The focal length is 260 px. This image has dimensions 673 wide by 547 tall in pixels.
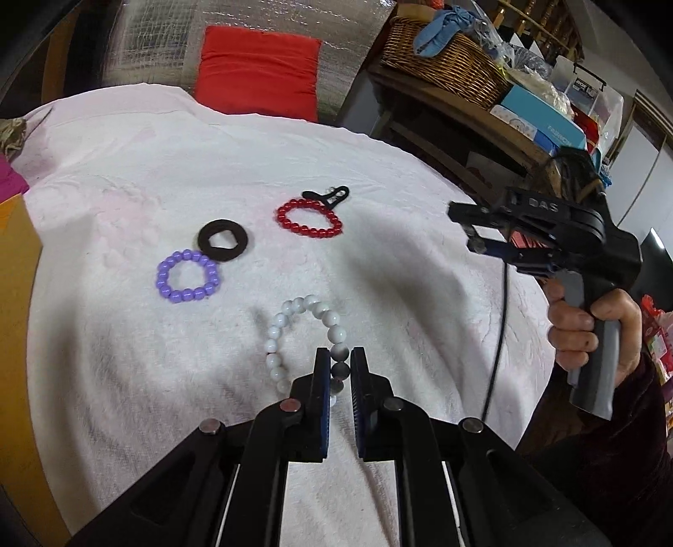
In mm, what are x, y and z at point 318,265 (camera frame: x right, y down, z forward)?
(-15, -21, 227)

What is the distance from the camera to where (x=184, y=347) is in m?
0.141

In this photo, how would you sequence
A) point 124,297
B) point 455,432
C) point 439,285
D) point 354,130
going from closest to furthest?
point 455,432 < point 124,297 < point 439,285 < point 354,130

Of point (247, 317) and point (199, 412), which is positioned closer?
point (199, 412)

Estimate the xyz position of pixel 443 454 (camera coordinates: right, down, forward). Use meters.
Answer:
(0.032, 0.049, 0.061)

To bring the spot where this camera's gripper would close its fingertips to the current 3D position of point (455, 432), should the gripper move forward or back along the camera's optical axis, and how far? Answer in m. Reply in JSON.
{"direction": "back", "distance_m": 0.066}

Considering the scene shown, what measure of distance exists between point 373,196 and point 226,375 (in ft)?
0.980

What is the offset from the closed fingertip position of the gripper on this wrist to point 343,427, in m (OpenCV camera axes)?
(0.005, 0.052, 0.016)

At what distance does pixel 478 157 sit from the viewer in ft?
2.612

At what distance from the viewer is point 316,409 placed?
0.076m

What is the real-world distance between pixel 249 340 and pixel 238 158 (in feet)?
0.878

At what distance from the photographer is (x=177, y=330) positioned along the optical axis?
0.146 m

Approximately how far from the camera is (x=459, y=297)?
27.7cm

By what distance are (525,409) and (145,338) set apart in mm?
371

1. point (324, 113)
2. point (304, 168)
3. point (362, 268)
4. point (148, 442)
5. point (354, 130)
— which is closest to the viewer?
point (148, 442)

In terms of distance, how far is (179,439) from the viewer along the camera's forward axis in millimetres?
104

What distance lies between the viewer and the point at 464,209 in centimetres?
19.8

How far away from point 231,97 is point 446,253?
668mm

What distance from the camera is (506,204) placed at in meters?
0.147

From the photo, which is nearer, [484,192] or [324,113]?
[484,192]

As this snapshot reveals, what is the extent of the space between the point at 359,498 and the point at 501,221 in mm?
221

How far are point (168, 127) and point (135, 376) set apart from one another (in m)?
0.411

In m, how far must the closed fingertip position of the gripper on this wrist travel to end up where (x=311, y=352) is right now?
0.045

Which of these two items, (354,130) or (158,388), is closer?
(158,388)

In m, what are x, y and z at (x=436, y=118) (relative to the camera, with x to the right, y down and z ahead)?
(0.441, -0.749, 0.893)

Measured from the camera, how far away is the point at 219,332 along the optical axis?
158 mm

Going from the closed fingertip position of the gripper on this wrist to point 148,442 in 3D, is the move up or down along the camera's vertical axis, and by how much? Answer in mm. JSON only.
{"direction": "down", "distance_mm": 49}
